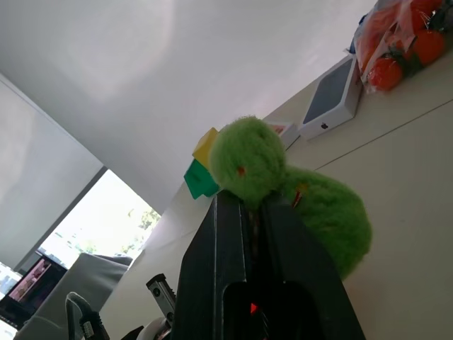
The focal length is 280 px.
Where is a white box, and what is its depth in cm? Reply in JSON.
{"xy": [333, 106], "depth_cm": 42.6}
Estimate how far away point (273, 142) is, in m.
0.09
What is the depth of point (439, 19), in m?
0.34
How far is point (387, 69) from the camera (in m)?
0.36
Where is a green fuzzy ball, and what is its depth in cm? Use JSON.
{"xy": [248, 162], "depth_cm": 8.4}
